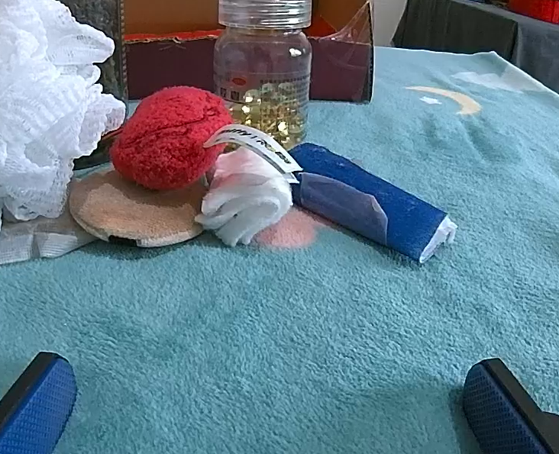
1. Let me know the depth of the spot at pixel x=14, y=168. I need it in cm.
approx. 12.4cm
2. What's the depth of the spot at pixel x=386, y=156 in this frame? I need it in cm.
approx. 22.8cm
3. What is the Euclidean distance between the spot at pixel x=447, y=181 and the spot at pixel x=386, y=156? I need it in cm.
approx. 3.4cm
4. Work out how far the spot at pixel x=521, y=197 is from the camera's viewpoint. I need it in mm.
approx. 199mm
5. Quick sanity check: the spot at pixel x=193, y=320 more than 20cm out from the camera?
no
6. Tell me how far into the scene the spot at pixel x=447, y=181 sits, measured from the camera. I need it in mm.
approx. 208mm
